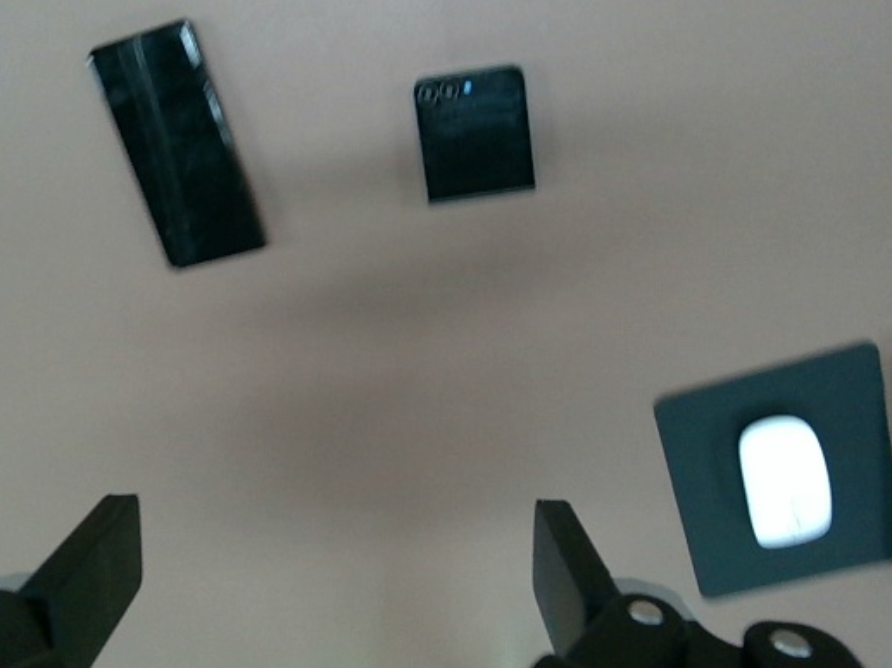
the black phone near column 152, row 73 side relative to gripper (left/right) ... left
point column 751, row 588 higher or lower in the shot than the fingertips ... lower
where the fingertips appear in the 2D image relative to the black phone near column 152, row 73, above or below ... below
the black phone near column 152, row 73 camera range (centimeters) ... 42.8
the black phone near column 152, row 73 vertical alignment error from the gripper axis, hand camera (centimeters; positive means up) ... +15.9
